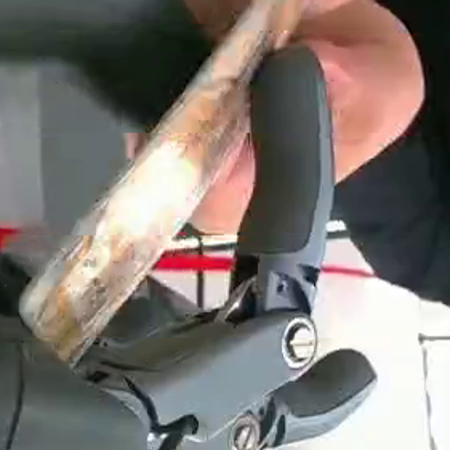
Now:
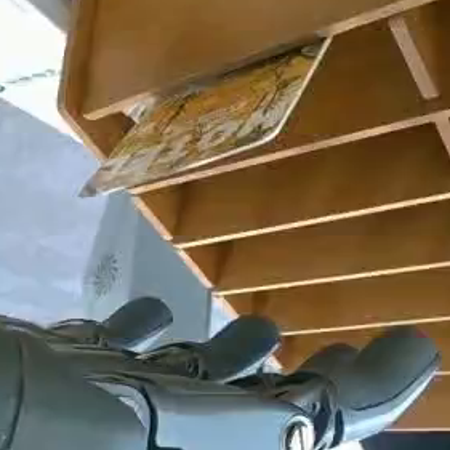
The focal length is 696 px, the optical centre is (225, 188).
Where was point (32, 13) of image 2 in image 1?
out of view
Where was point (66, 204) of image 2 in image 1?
out of view
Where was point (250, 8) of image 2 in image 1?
out of view
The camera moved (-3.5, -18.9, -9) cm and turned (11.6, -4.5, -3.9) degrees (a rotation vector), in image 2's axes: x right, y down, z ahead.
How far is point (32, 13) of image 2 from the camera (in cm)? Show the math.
In image 1: out of view, so can't triangulate
Depth by eye ≈ 22.6 cm
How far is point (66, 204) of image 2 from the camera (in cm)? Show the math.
In image 1: out of view, so can't triangulate
Depth by eye ≈ 249.6 cm
